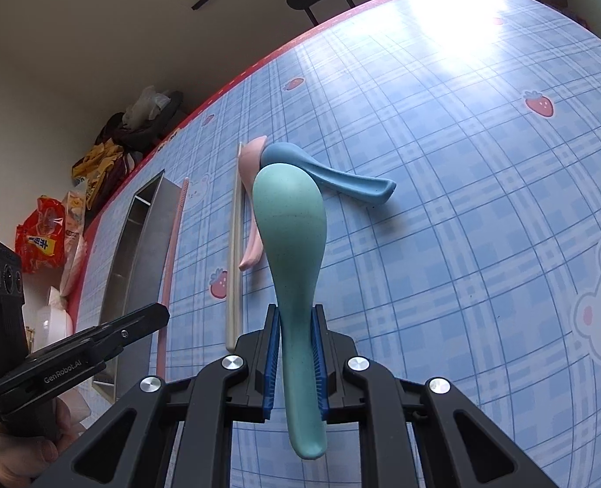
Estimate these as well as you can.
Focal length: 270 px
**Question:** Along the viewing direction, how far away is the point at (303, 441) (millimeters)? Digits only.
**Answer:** 88

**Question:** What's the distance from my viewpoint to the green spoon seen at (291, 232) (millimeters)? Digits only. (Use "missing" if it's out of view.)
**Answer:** 114

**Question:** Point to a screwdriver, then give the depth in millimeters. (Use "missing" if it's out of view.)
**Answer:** missing

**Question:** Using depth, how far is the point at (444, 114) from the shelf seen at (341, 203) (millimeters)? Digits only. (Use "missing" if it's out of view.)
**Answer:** missing

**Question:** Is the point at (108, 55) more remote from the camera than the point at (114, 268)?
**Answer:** Yep.

